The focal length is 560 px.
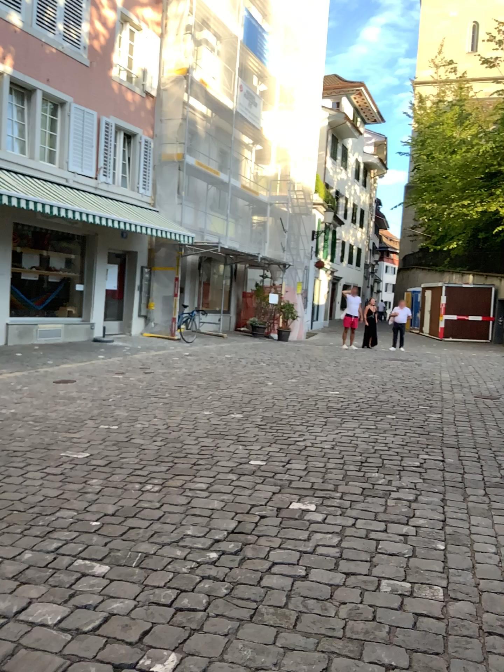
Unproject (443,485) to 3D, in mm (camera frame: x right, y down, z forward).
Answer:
(1231, 1003, 3594)

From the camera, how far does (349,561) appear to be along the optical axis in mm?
2570

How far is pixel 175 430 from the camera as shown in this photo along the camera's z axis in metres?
4.89

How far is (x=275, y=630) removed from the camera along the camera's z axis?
207 cm

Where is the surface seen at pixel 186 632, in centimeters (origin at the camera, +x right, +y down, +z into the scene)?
(-24, 111, 206)

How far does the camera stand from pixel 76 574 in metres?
2.44

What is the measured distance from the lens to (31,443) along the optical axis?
176 inches

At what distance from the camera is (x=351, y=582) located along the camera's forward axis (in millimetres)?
2385

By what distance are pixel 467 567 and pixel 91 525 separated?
185 centimetres

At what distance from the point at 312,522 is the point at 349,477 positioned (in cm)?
78

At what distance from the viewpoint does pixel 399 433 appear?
4.82 m

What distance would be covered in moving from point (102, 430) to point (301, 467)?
1907 mm

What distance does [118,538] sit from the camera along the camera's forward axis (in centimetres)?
280

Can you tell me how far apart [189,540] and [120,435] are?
6.89 ft

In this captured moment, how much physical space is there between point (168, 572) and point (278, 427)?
261 cm

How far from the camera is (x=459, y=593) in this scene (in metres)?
2.31

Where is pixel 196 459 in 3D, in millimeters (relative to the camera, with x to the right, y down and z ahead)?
(-392, 949, 4082)
